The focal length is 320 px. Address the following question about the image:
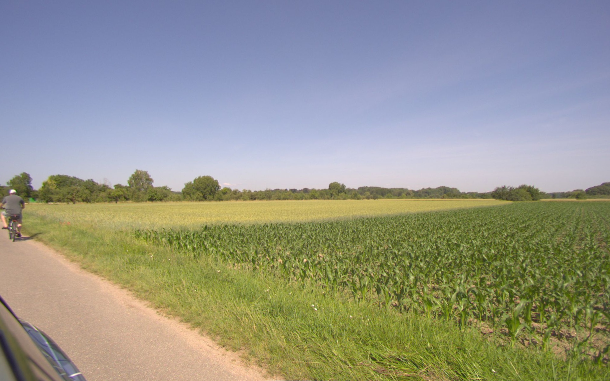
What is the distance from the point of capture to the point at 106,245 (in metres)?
8.47

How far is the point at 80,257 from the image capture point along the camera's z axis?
24.7 feet

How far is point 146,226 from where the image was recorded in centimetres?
1773

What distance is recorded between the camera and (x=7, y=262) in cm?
738

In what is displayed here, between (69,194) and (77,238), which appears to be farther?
(69,194)

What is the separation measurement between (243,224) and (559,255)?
622 inches

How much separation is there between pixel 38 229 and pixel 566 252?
2143 cm

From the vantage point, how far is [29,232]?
13.7 meters

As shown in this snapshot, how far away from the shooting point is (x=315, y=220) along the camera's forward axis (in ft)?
85.4

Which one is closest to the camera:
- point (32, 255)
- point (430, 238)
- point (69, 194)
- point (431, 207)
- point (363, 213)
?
point (32, 255)

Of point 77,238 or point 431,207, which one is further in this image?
point 431,207

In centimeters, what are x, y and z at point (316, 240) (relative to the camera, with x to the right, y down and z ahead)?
(70, 213, 1363)

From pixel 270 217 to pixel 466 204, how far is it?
6044 cm

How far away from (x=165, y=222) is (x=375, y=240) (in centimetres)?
1235

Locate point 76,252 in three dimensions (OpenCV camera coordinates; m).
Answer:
(-5.80, 1.58, 8.19)

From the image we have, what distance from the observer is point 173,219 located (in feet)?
64.1

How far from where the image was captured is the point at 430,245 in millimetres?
11087

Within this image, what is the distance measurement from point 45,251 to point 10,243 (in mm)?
2947

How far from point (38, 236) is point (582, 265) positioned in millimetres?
17968

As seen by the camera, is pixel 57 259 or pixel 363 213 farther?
pixel 363 213

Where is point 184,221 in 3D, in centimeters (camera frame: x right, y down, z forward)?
(-688, 186, 1881)

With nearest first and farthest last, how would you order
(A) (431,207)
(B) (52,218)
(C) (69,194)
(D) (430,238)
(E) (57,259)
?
1. (E) (57,259)
2. (D) (430,238)
3. (B) (52,218)
4. (A) (431,207)
5. (C) (69,194)

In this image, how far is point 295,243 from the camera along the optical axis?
44.8ft
